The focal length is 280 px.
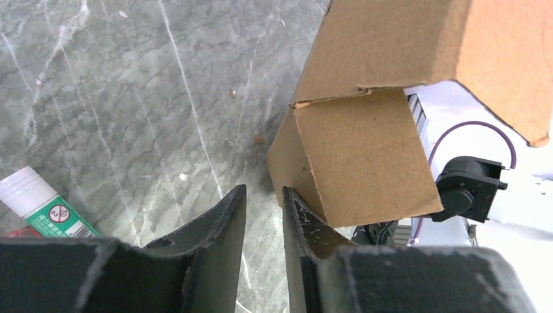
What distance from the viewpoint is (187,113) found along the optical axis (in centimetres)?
23.7

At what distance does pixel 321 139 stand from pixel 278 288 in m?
0.214

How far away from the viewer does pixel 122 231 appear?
193 millimetres

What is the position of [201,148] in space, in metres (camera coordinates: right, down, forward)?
(-0.064, -0.009, 0.242)

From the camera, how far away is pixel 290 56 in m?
0.341

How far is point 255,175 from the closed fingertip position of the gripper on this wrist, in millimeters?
132

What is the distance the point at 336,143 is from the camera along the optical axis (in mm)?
123

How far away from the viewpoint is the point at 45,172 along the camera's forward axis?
16.7 cm

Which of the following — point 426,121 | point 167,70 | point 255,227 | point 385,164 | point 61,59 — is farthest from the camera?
point 426,121

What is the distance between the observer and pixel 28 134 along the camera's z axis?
16.4 cm

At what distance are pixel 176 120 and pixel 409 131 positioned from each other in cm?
17.7

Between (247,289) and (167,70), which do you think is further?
(247,289)

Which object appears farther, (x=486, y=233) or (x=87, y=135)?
(x=486, y=233)

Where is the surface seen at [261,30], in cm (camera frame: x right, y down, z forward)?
(-1.6, -14.1, 31.2)

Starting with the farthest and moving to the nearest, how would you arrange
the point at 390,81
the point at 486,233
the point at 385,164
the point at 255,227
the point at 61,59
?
the point at 486,233
the point at 255,227
the point at 61,59
the point at 385,164
the point at 390,81

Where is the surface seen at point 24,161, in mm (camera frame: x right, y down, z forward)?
(-146, 2, 161)

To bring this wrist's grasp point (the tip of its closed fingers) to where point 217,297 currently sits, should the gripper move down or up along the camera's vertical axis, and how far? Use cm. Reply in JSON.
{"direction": "down", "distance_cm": 2.2}

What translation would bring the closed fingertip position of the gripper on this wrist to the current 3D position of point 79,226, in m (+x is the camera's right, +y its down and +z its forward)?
(-0.107, 0.022, 0.011)

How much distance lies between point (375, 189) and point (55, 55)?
208mm

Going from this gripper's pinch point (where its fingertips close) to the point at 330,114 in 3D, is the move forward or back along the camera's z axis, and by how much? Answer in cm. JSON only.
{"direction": "back", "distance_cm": 2.7}

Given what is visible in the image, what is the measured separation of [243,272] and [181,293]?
0.216 m

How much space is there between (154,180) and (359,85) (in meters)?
0.172

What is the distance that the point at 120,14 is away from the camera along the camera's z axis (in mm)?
208

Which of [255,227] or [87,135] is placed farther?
[255,227]

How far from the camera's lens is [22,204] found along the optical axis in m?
0.146

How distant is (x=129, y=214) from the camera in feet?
0.645

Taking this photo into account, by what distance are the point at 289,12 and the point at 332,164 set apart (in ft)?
0.965
